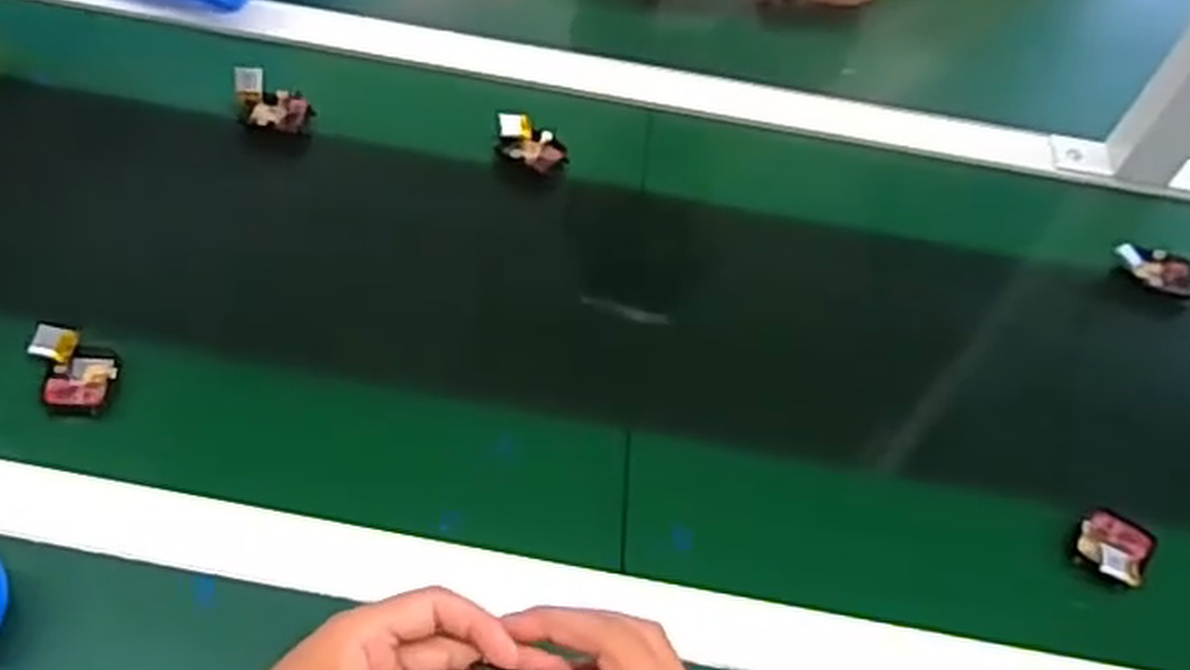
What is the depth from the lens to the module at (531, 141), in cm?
73.6
